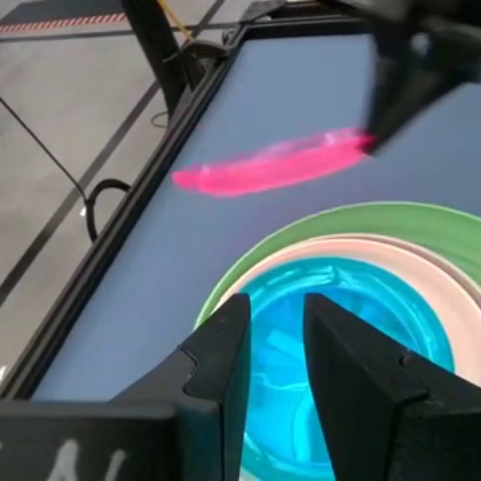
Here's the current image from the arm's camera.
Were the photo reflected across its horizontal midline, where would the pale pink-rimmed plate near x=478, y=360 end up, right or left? right
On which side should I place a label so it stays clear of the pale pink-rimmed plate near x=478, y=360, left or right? left
